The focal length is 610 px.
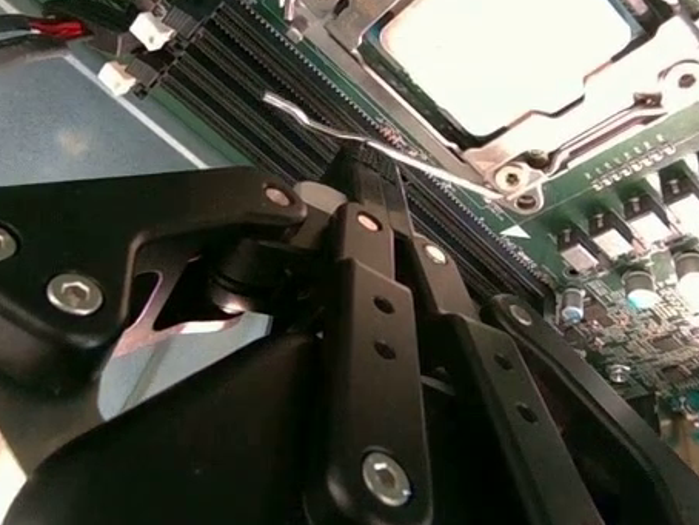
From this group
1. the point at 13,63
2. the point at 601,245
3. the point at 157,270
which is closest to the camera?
the point at 157,270

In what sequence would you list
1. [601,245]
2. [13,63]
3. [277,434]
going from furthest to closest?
[601,245] → [13,63] → [277,434]

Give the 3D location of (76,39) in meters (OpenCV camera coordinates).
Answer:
(-0.065, -0.053, 0.138)

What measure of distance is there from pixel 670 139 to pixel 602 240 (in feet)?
0.106

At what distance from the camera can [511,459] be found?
7.8 centimetres

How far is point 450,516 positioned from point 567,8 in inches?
4.08

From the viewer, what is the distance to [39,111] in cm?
15.6

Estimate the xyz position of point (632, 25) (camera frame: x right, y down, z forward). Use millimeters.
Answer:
(60, -50, 129)

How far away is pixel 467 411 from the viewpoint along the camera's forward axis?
90 mm

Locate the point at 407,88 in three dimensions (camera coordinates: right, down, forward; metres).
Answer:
(0.015, -0.045, 0.155)

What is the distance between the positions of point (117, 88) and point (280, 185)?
0.217 ft

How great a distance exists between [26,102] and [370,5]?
0.309ft

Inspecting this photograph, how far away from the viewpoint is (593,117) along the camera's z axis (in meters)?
0.146

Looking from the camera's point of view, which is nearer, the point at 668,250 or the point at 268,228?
the point at 268,228

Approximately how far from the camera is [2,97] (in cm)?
15.0

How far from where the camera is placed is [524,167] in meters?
0.161

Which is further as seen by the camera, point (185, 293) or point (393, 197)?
point (393, 197)

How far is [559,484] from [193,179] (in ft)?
0.242

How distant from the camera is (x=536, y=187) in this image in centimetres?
17.0

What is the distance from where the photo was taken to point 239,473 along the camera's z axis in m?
0.066

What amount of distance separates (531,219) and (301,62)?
0.264ft

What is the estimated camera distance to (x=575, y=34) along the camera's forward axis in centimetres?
13.1

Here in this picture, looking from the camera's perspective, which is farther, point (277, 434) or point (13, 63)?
point (13, 63)
